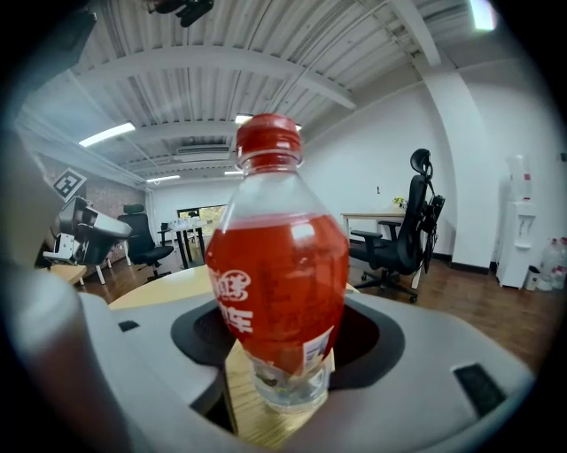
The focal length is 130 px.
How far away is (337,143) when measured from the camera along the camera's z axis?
7.816 ft

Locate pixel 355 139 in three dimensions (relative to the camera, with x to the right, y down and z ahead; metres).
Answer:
(1.247, -1.552, 2.022)

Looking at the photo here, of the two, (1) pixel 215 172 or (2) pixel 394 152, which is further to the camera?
(1) pixel 215 172

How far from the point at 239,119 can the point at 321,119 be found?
1.833 metres

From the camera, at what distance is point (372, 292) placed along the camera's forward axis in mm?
1127

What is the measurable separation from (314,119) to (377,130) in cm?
151.0

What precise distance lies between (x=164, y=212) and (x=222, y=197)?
228.8cm

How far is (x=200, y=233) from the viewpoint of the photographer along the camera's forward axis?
220.0cm

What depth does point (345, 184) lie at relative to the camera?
245.1 centimetres

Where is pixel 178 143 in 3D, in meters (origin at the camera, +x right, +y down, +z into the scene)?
(-2.706, -2.027, 2.483)

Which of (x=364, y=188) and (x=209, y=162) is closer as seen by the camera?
(x=364, y=188)

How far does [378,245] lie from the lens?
1.041 metres

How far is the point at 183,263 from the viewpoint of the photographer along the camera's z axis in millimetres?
1911

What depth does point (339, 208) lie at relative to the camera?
2.696 metres

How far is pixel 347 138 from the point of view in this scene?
2.146m

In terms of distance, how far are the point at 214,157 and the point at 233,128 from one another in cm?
113.7

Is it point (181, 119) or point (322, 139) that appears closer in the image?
point (181, 119)
